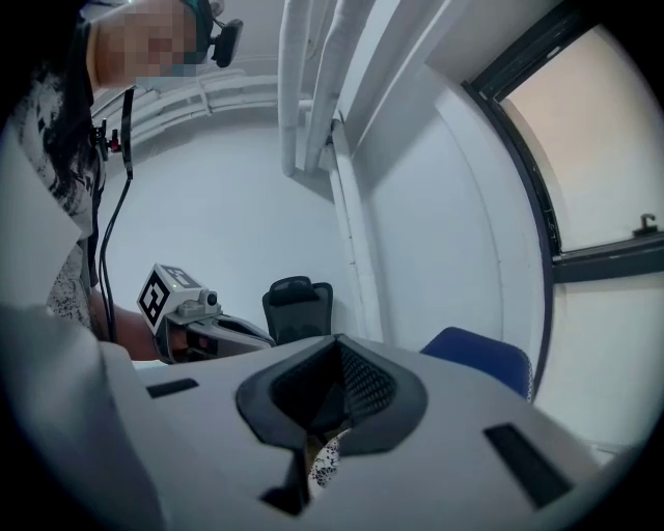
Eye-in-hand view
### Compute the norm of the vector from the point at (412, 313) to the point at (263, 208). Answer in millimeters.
1363 millimeters or so.

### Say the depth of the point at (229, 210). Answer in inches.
46.0 inches from the camera.

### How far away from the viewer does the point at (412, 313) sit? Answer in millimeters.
Roughly 794 millimeters.

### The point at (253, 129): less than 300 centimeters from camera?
Yes.

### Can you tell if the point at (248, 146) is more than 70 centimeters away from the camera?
Yes.

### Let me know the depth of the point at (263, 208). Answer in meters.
Looks like 1.243 meters.

